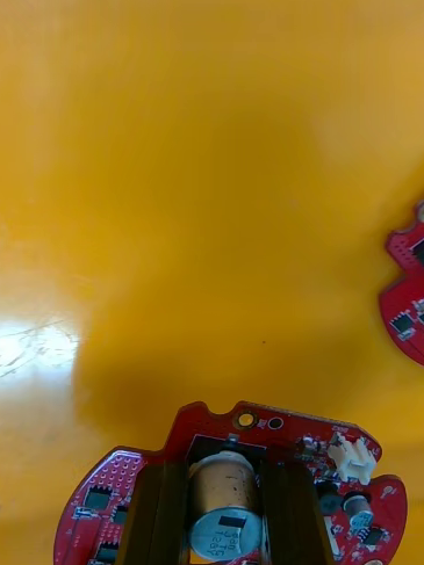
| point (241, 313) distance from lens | 5 inches |
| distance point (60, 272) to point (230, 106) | 2 inches |
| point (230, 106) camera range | 4 inches |
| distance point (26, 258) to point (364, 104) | 3 inches |
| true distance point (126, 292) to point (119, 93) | 2 inches |
